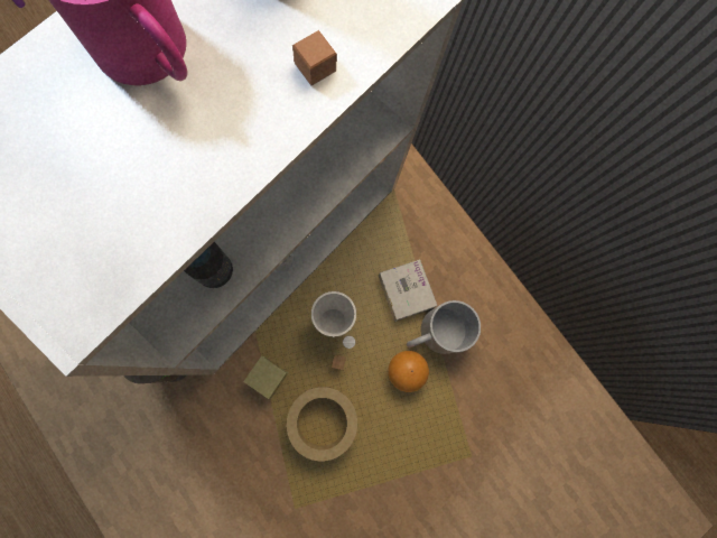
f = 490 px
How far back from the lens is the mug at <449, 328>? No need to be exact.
83 cm
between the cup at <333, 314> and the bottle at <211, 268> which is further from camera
The cup
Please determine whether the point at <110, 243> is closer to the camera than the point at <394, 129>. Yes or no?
Yes
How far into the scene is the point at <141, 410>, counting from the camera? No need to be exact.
78 cm
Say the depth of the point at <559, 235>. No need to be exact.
108 cm
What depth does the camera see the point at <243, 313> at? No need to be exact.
81 cm
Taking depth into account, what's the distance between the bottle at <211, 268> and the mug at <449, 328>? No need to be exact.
45 cm
